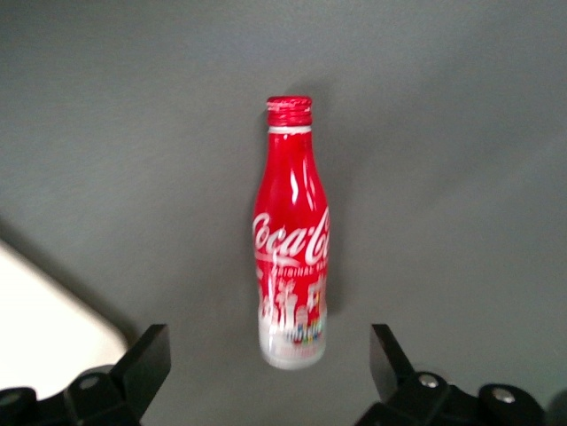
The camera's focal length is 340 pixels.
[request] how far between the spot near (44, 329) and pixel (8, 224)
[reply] Around 9.0cm
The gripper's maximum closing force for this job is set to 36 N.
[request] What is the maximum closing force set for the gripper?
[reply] The maximum closing force is set to 36 N.
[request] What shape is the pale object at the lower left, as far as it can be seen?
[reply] It looks like a flat shape with straight edges and a rounded corner.
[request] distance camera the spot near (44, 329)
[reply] Around 27.4cm
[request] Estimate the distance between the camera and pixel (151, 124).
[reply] Around 23.8cm
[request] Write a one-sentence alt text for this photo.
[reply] A red Coca-Cola bottle lies on a plain grey surface between two black gripper fingers.
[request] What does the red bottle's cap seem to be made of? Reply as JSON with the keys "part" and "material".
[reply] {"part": "cap", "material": "metal"}
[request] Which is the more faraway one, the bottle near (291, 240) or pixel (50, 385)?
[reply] Pixel (50, 385)
